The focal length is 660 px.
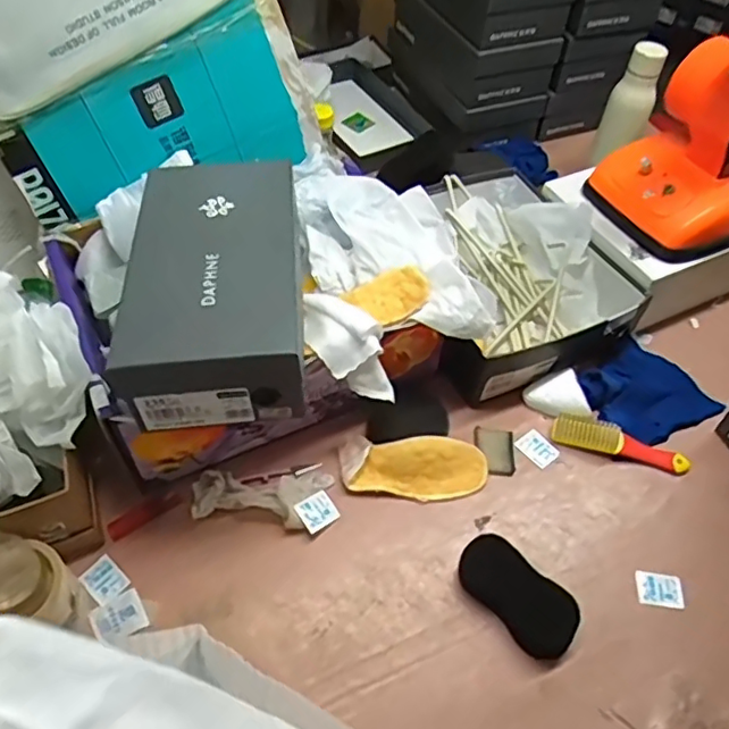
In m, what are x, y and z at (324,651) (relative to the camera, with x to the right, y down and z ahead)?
(-0.040, 0.282, 0.649)

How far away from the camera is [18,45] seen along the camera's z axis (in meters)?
0.668

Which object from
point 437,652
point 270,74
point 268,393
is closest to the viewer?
point 268,393

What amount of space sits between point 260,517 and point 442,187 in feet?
1.753

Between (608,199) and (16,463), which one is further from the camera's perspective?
(608,199)

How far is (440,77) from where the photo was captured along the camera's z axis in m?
1.139

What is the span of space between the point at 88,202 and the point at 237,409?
0.362 metres

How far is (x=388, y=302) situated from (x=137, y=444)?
1.003 feet

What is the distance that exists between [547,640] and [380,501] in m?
0.219

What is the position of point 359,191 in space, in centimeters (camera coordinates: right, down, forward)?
(-0.6, -20.3, 77.3)

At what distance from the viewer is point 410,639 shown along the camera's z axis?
0.656 metres

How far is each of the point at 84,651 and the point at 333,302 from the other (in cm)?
46.8

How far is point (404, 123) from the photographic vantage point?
46.91 inches

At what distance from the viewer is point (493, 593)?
26.45 inches

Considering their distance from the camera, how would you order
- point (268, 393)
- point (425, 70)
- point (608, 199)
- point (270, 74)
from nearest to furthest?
1. point (268, 393)
2. point (270, 74)
3. point (608, 199)
4. point (425, 70)

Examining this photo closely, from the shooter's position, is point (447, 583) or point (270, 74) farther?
point (270, 74)

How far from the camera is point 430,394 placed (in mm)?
805

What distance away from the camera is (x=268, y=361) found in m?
0.563

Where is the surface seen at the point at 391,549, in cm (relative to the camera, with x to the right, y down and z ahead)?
(2.9, 19.8, 70.8)

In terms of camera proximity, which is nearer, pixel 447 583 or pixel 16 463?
pixel 16 463

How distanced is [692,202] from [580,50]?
13.84 inches

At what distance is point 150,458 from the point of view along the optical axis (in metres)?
0.700

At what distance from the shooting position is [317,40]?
264.6 cm
